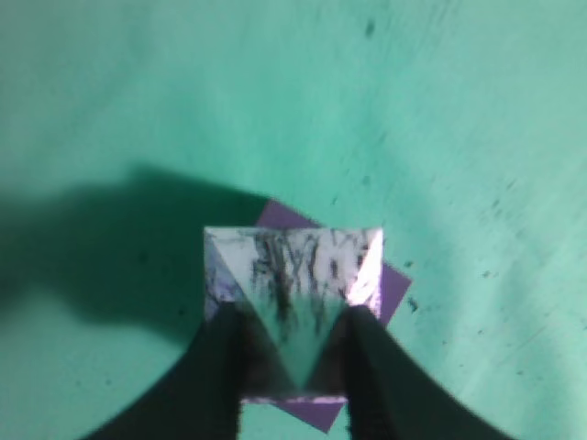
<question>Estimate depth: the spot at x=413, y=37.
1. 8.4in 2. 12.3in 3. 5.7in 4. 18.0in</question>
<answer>1.</answer>
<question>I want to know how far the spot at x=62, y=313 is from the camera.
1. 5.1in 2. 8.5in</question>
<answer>2.</answer>
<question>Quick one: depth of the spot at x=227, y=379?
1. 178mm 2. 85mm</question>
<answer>2.</answer>
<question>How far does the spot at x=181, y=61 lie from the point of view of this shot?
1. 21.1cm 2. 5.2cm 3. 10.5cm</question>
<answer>1.</answer>
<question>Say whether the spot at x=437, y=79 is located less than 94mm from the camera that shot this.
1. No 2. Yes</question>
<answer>1.</answer>
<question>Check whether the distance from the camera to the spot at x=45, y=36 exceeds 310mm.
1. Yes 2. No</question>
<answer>2.</answer>
